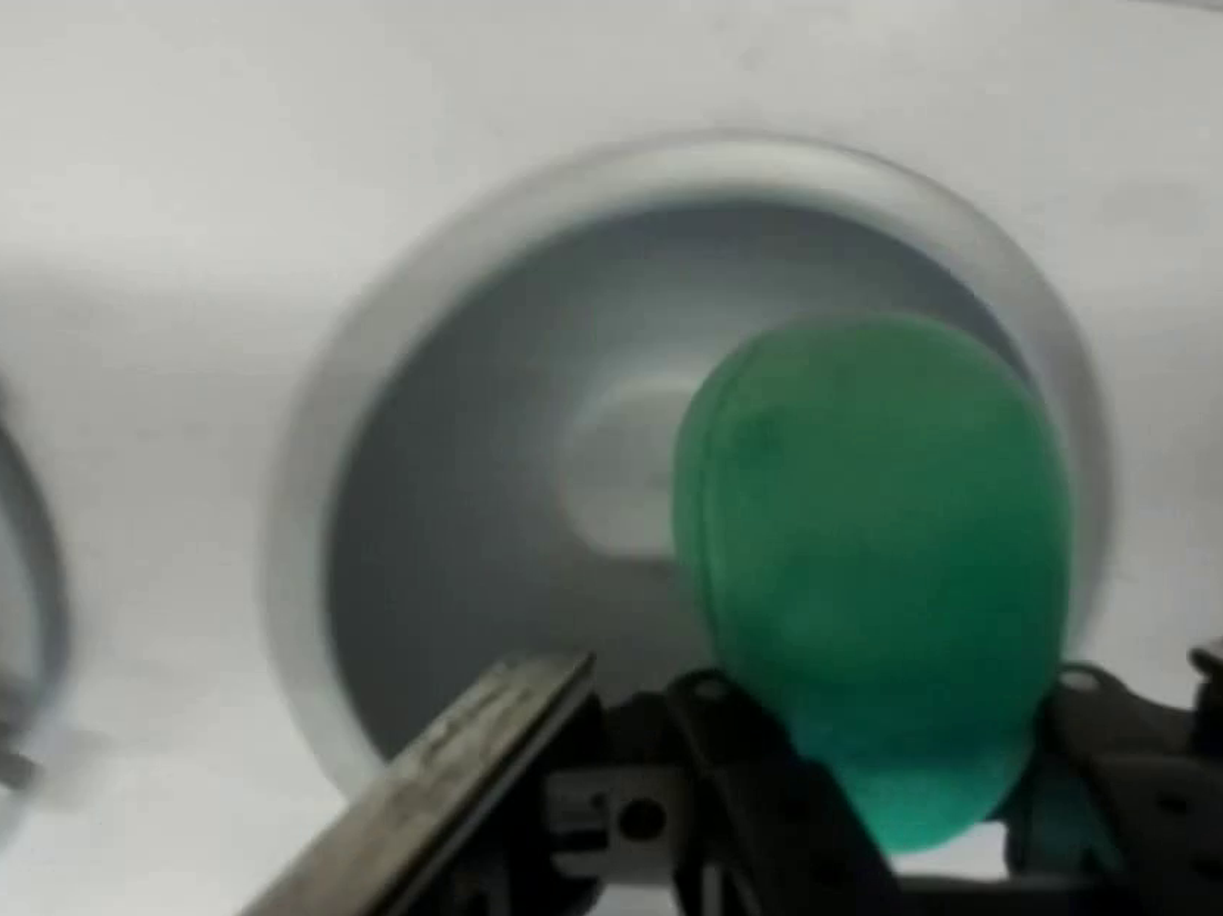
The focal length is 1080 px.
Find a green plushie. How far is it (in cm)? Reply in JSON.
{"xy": [874, 532], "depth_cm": 12.8}
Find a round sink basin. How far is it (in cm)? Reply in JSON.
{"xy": [467, 532], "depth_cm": 21.8}
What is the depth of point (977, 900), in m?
0.095
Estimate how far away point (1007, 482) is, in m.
0.130
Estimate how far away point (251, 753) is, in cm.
22.5
